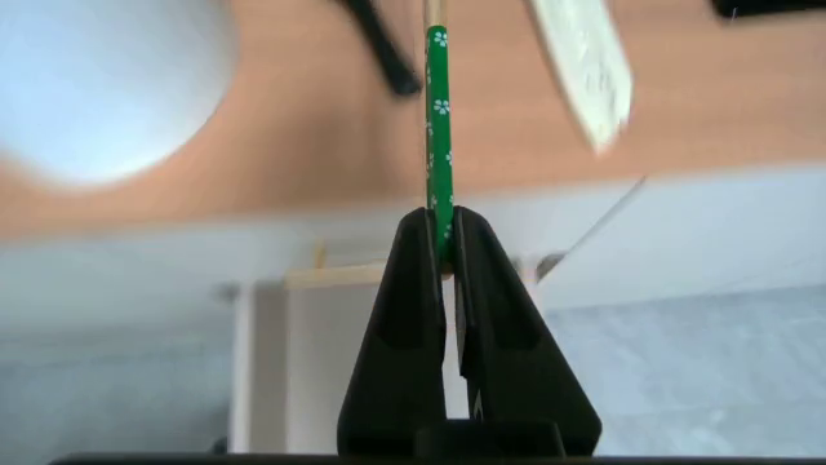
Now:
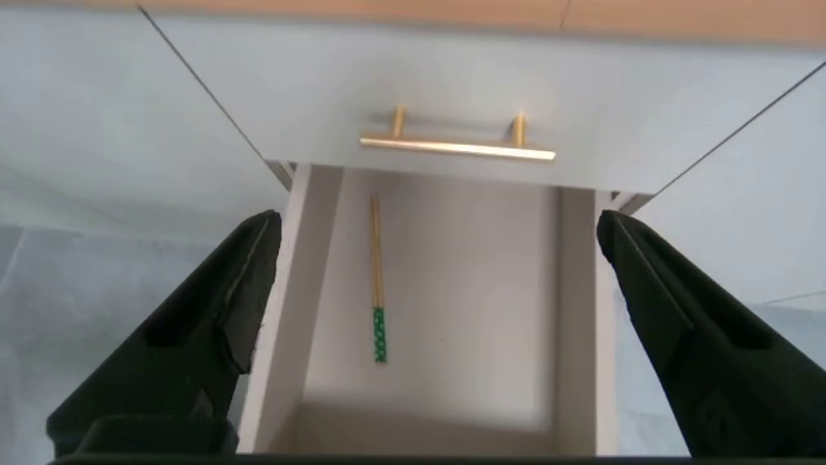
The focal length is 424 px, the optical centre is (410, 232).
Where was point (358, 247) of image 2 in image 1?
[319, 335]
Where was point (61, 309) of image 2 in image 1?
[28, 444]
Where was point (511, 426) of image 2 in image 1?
out of view
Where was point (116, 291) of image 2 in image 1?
[87, 411]
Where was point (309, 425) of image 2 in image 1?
out of view
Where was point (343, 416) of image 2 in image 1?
out of view
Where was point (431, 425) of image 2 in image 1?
out of view
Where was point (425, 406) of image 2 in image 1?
out of view
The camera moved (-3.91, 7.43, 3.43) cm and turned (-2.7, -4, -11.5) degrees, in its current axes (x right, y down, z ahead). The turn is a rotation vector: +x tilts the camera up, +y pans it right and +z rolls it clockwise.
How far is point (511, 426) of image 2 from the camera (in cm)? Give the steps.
In image 1: out of view, so can't triangulate
Depth ≈ 50.9 cm
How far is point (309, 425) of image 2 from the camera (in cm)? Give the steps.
In image 1: out of view, so can't triangulate
Depth ≈ 52.5 cm
